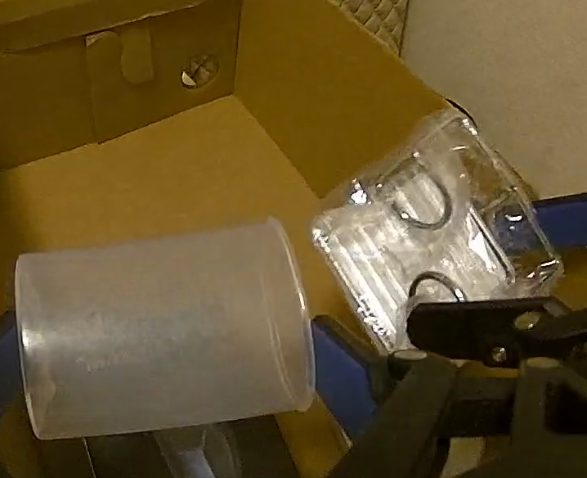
### Between pixel <579, 147> and pixel <495, 115>, what's the distance? Report lengths in cm. Return JSON.
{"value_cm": 13.6}

### Between pixel <181, 80> and pixel <318, 128>, what's the distance? Report lengths in cm. Return JSON.
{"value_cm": 10.1}

### Between pixel <145, 44> and pixel <271, 430>, what's the distance? Report lengths in cm. Return JSON.
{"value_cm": 23.1}

### How much extra distance from the camera does pixel <495, 115> have compared with pixel <318, 128>? Report lengths in cm. Return JSON.
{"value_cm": 46.3}

### Please report the distance between the lens and pixel <579, 147>. Report lengths in cm. Return JSON.
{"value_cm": 73.5}

### Work out which of pixel <415, 284> and pixel <271, 430> is closer to the camera. Return JSON.
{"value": "pixel <415, 284>"}

